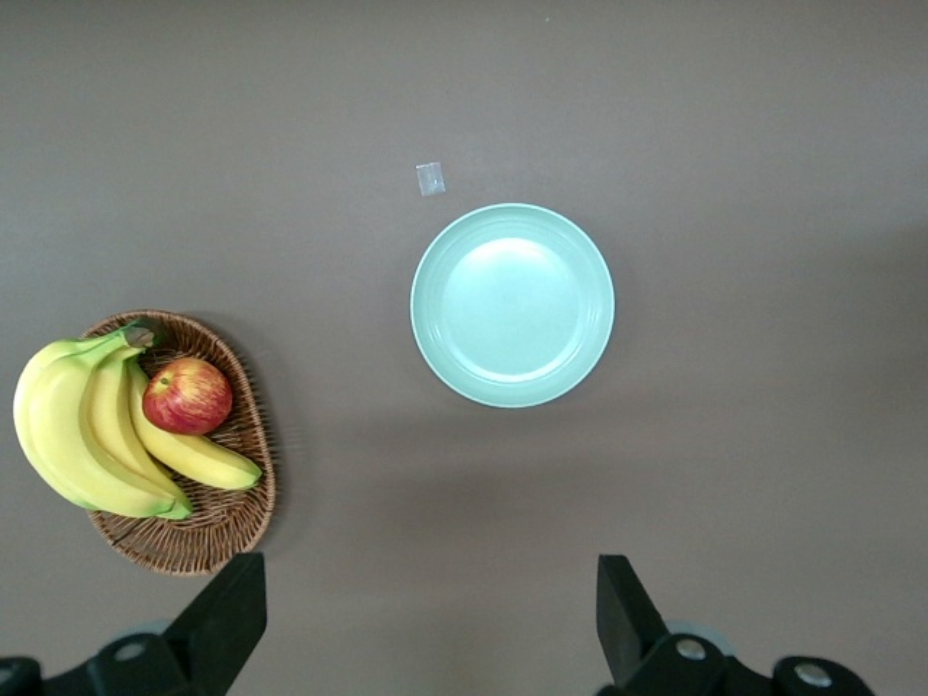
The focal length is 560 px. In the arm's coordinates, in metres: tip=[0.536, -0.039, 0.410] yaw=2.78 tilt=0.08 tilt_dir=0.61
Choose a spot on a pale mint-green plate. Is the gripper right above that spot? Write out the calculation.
Pale mint-green plate: pixel (514, 297)
Going straight down, the gripper lands at: (476, 354)
Error right in the picture ≈ 0.039 m
Error up in the picture ≈ 0.056 m
Picture right, in the arm's axes = (cos(yaw), sin(yaw)) = (cos(2.78), sin(2.78)) = (-0.935, 0.354)
Picture up, in the arm's axes = (-sin(yaw), cos(yaw)) = (-0.354, -0.935)
Move = error right × picture right + error up × picture up = 0.039 × (-0.935, 0.354) + 0.056 × (-0.354, -0.935) = (-0.056, -0.039) m
Goal = tip + move = (0.536, -0.039) + (-0.056, -0.039) = (0.480, -0.078) m
Length of the move = √((-0.056)² + (-0.039)²) = 0.068 m
Lined up (within 0.02 m)? 0.068 ≥ 0.02, so no
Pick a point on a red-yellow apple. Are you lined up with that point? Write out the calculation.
Red-yellow apple: pixel (189, 398)
Going straight down, the gripper lands at: (476, 354)
Error right in the picture ≈ -0.270 m
Error up in the picture ≈ -0.029 m
Picture right, in the arm's axes = (cos(yaw), sin(yaw)) = (cos(2.78), sin(2.78)) = (-0.935, 0.354)
Picture up, in the arm's axes = (-sin(yaw), cos(yaw)) = (-0.354, -0.935)
Move = error right × picture right + error up × picture up = -0.270 × (-0.935, 0.354) + (-0.029) × (-0.354, -0.935) = (0.263, -0.068) m
Goal = tip + move = (0.536, -0.039) + (0.263, -0.068) = (0.799, -0.107) m
Length of the move = √(0.263² + (-0.068)²) = 0.272 m
Lined up (within 0.02 m)? 0.272 ≥ 0.02, so no
